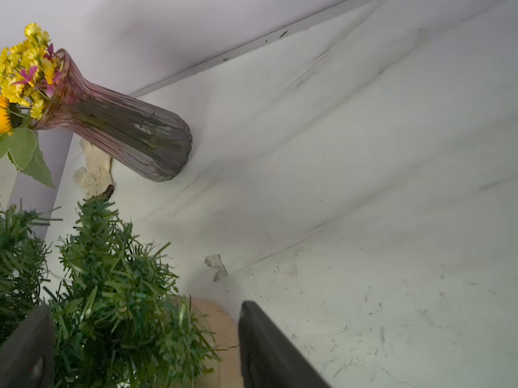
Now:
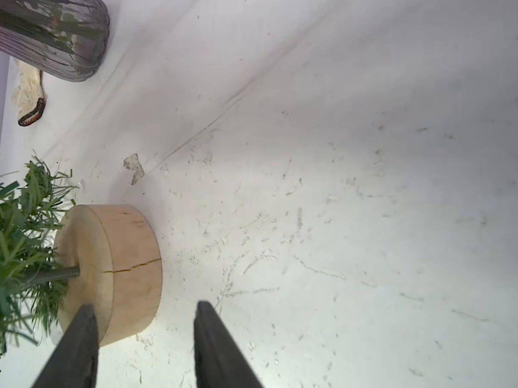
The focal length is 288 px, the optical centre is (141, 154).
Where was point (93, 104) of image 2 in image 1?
[170, 202]
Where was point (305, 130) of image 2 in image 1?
[380, 266]
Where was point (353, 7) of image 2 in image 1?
[411, 187]
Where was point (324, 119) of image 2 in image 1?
[396, 261]
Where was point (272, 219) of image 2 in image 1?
[357, 332]
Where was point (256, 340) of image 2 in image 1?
out of view
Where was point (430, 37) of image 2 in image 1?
[470, 222]
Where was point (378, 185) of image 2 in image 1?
[445, 319]
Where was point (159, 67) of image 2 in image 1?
[243, 188]
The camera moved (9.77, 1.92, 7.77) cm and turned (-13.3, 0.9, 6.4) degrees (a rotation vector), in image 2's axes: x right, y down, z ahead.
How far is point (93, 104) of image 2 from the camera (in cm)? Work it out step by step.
Same point in image 1: (170, 202)
Lens distortion: small
Without the rotation = (170, 202) rotated by (13.3, -0.9, -6.4) degrees = (167, 132)
Parallax in x = 167 - 93 = 74 px
Pixels from centre = 167 - 141 = 26 px
Depth = (focal length × move right - pixels from centre × move ahead) / parallax = (288 × 9.77 - 26 × 7.77) / 74 = (2813.76 - 202.02) / 74 = 2611.74 / 74 = 35.3 cm
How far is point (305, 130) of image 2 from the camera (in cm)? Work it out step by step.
Same point in image 1: (380, 266)
Lens distortion: small, but non-square pixels can throw off triangulation
Depth by eye ≈ 16.3 cm
